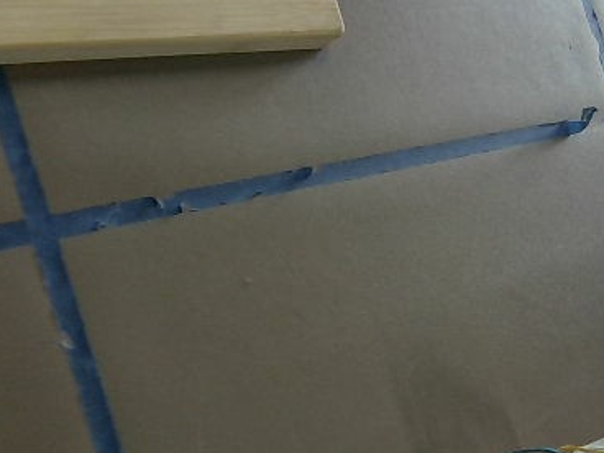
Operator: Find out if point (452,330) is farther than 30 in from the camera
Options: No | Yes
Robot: No
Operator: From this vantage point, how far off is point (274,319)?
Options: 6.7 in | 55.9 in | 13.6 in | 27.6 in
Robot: 13.6 in
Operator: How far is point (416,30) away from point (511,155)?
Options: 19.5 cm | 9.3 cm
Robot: 9.3 cm
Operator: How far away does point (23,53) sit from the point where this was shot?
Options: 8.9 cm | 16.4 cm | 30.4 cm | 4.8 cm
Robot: 30.4 cm
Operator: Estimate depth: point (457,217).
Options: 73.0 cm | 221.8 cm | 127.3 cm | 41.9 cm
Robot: 41.9 cm
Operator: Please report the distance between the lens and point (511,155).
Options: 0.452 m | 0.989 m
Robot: 0.452 m
